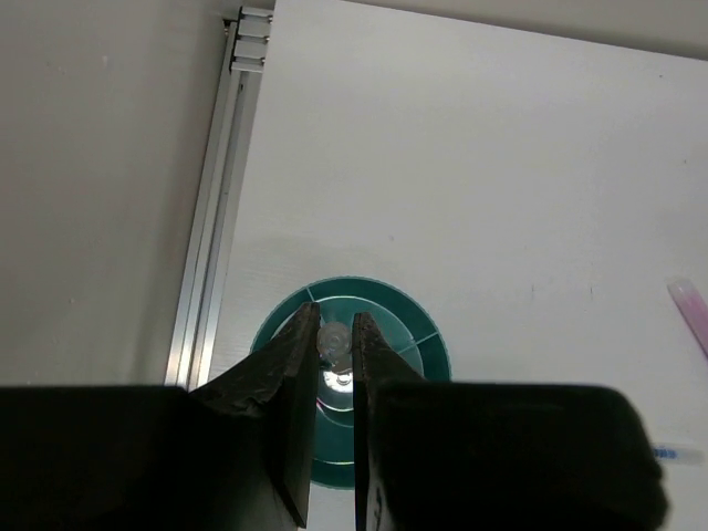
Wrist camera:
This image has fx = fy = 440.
Q: depth from camera for the surface at <651, 71>
a) 13.5 inches
b) 20.5 inches
A: b
Q: Compute the norm of the vector from the surface at <651, 71> to the surface at <374, 271>.
a) 9.9 inches
b) 16.9 inches
A: b
Q: Camera-to-surface at <212, 295> range?
a) 84.5 inches
b) 49.3 inches
c) 28.7 inches
d) 16.7 inches
A: d
Q: Is the surface at <157, 34> more in the foreground than the surface at <680, 221>?
a) Yes
b) No
A: a
Q: Distance of the surface at <221, 33> from the lens?
a) 19.9 inches
b) 9.6 inches
A: a
Q: Checking: how far is the surface at <374, 271> from my camera right now?
a) 29.5 inches
b) 16.9 inches
A: b
Q: If I'm looking through this camera, how far away is the surface at <489, 97>?
a) 19.3 inches
b) 37.2 inches
A: a
Q: Give an estimate of the distance between the surface at <221, 33> and the surface at <157, 34>.
a) 3.7 inches
b) 5.4 inches
c) 11.4 inches
d) 7.8 inches
A: b
